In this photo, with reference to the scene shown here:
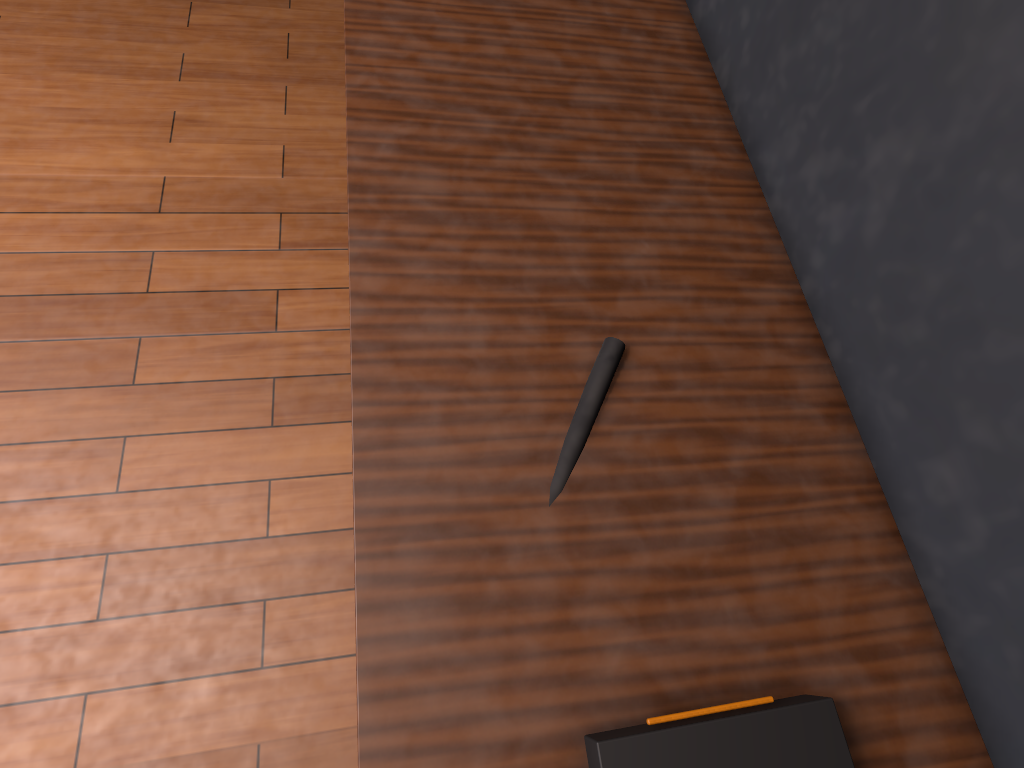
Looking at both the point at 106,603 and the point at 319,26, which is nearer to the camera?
the point at 106,603

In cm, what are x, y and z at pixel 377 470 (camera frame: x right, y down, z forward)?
(-13.4, 8.6, 56.0)

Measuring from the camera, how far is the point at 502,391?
2.026 feet

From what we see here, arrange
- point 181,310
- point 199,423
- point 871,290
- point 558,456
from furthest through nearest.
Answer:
point 181,310, point 199,423, point 871,290, point 558,456

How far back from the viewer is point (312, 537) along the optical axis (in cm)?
125.4

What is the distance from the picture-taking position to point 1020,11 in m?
0.47

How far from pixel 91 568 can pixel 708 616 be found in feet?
4.05

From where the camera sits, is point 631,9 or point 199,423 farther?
point 199,423

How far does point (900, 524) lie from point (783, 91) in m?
0.57

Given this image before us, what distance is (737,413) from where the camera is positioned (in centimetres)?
65.1

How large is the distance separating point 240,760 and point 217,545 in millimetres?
412

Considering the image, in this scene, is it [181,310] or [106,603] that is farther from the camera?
[181,310]

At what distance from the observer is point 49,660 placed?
1088mm

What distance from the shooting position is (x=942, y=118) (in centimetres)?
54.6

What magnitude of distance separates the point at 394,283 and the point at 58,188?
1459mm

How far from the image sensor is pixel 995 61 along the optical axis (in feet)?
1.63

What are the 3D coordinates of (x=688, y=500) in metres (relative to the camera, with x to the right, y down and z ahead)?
(0.187, 0.123, 0.597)

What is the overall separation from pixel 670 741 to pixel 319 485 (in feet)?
3.35

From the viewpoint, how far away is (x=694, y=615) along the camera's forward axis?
1.798 ft

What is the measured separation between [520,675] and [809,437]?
0.42 meters

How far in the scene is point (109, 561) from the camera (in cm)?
117.4

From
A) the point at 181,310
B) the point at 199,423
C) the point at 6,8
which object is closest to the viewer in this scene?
the point at 199,423

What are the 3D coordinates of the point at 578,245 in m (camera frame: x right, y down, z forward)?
(0.085, -0.177, 0.720)
